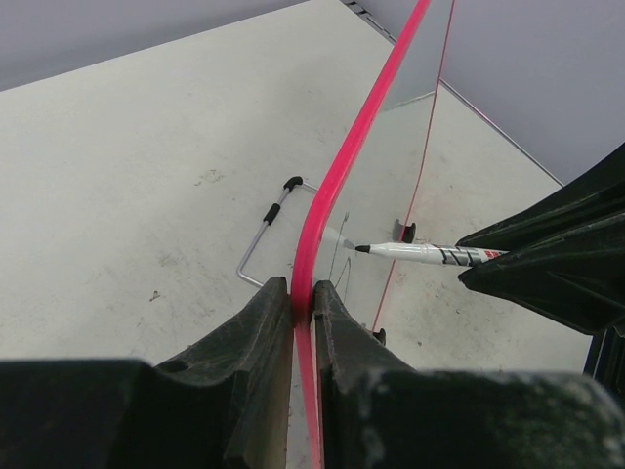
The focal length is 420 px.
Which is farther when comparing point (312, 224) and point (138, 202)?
point (138, 202)

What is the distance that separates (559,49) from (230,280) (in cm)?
68.5

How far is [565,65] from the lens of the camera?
72.1 cm

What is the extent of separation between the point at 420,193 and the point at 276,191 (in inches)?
8.60

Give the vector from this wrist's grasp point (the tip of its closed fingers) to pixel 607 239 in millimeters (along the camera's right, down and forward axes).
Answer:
(140, -16, 42)

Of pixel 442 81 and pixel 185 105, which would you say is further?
pixel 442 81

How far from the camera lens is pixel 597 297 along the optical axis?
0.681 feet

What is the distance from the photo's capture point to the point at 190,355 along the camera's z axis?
0.081 meters

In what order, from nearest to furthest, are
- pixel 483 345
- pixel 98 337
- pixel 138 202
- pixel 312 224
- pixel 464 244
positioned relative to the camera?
1. pixel 312 224
2. pixel 464 244
3. pixel 98 337
4. pixel 138 202
5. pixel 483 345

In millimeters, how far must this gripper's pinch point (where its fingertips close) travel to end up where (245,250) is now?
304

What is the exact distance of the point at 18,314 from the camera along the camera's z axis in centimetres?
33.8

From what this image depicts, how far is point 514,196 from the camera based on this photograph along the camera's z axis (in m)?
0.683

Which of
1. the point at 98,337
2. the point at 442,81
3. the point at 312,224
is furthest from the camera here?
the point at 442,81

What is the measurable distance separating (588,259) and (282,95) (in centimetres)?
49.0

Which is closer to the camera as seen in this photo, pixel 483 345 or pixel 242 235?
pixel 242 235

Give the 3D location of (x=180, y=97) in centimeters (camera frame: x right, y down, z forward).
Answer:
(-16.5, -17.1, 52.9)

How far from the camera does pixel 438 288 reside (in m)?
0.519

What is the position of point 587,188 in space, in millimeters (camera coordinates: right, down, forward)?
(140, -24, 212)

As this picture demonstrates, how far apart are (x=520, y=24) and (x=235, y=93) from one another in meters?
0.524

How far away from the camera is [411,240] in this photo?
521 millimetres

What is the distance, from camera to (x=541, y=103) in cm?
77.6

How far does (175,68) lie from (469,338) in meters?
0.501

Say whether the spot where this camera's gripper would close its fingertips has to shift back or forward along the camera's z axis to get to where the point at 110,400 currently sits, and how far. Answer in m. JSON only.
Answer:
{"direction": "back", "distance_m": 0.117}

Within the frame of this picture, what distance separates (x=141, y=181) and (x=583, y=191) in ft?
1.297

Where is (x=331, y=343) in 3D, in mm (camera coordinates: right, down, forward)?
(4, 22, 87)

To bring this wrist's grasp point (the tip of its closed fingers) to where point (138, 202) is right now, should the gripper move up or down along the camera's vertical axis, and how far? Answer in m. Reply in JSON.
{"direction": "up", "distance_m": 0.051}

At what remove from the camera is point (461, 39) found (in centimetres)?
80.3
